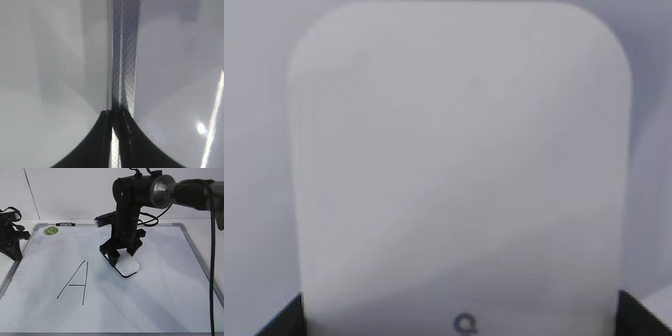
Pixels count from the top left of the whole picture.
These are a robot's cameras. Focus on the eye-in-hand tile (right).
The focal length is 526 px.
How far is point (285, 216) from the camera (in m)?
0.14
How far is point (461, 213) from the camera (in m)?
0.10
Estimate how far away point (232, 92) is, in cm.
13.3
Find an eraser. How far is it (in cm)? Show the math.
Position in the image: (459, 242)
Endpoints: (299, 243), (620, 243)
Size in pixels = 620 − 299 = 321 px
True size ≈ 6.0 cm
Depth = focal length × true size ÷ size in pixels = 526 × 6.0 ÷ 321 = 9.8 cm
